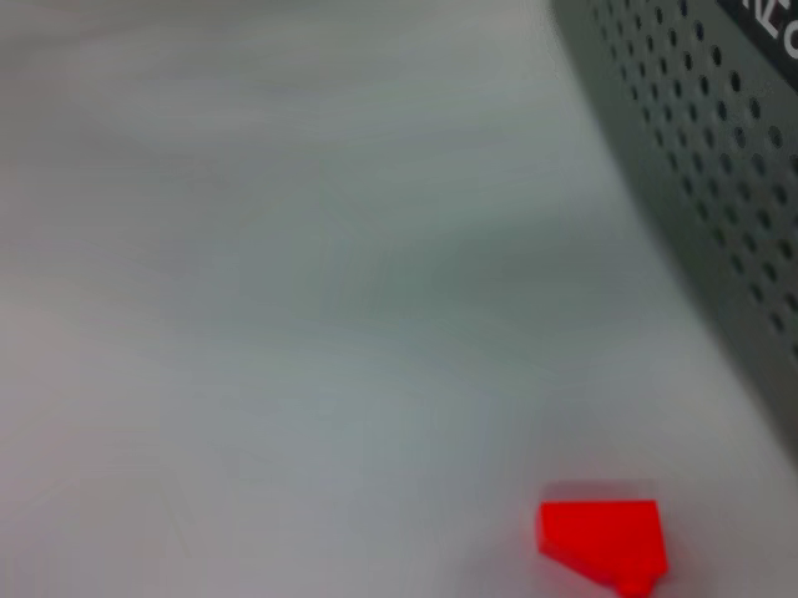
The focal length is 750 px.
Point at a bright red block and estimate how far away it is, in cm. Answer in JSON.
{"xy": [611, 542], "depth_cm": 21.3}
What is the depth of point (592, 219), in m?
0.285
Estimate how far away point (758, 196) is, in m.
0.205
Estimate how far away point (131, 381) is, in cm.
25.6
